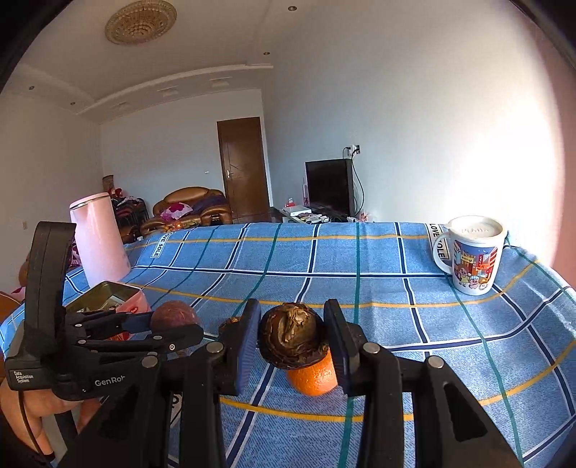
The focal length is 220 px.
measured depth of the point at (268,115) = 3644 millimetres
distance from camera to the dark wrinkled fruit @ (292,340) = 102 millimetres
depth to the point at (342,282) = 331 millimetres
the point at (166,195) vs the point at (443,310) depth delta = 3490 millimetres
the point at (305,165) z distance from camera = 2106 millimetres
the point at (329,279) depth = 339 millimetres
